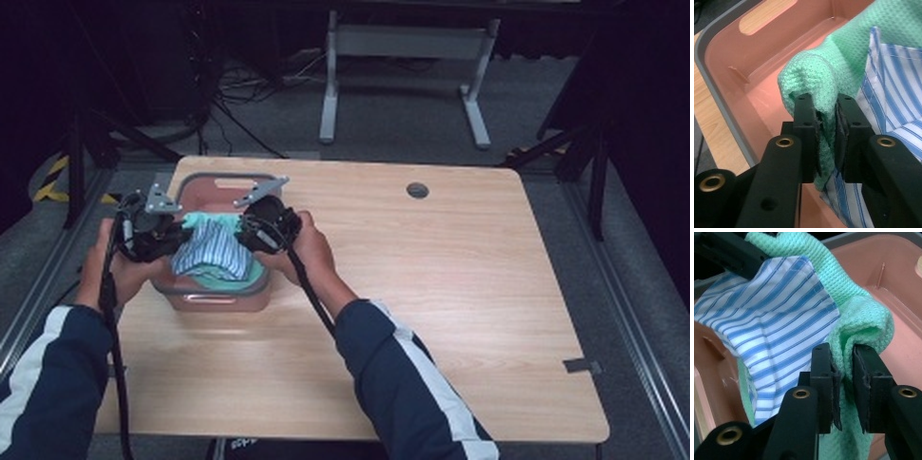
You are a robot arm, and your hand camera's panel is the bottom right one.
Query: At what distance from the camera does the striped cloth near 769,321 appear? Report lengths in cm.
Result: 13.3 centimeters.
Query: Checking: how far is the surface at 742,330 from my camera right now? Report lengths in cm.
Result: 12.8 centimeters.
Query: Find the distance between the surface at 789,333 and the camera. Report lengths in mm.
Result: 128 millimeters.
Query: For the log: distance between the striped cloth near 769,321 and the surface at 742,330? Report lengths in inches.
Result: 0.7 inches.
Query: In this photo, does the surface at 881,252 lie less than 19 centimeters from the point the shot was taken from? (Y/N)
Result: N.
